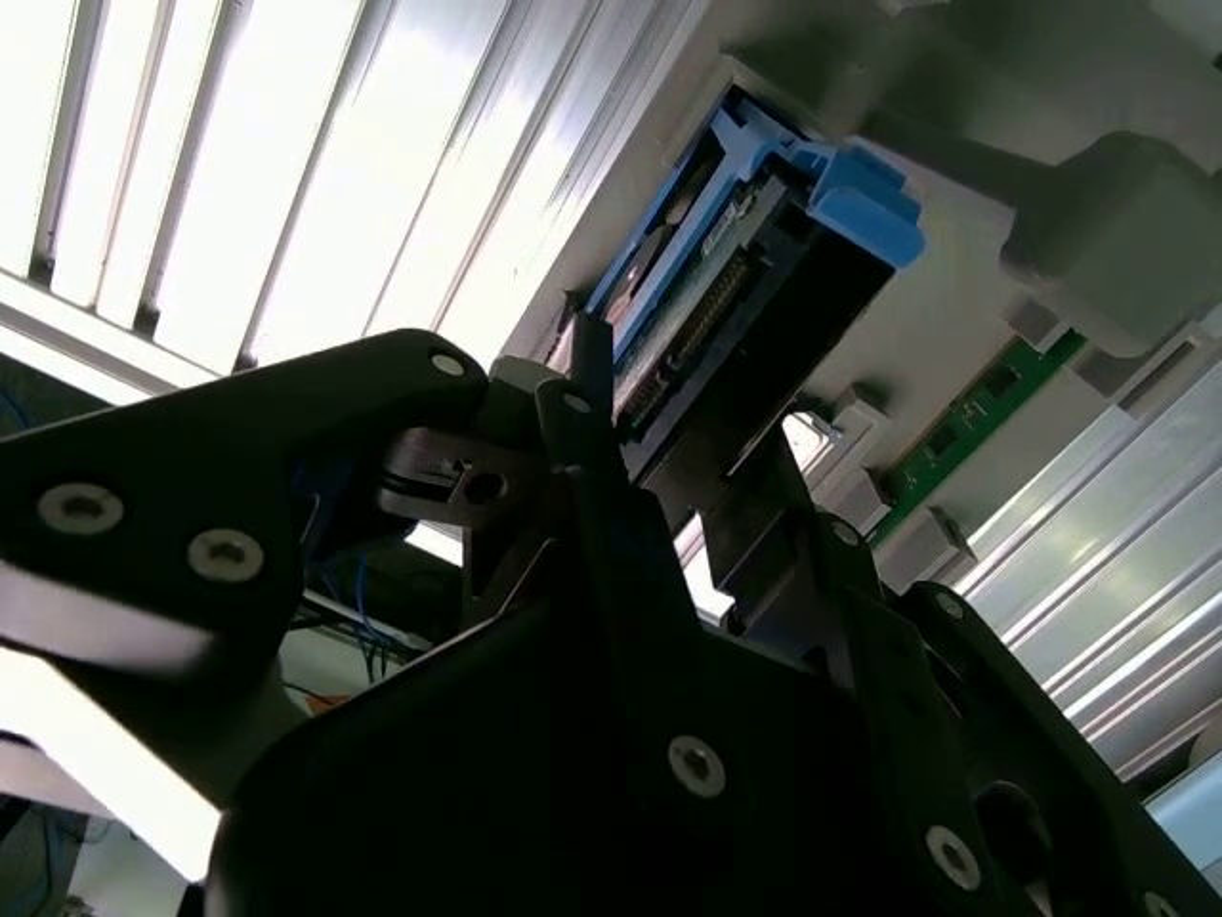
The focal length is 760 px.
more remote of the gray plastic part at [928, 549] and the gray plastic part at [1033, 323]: gray plastic part at [928, 549]
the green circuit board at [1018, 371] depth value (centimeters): 26.2
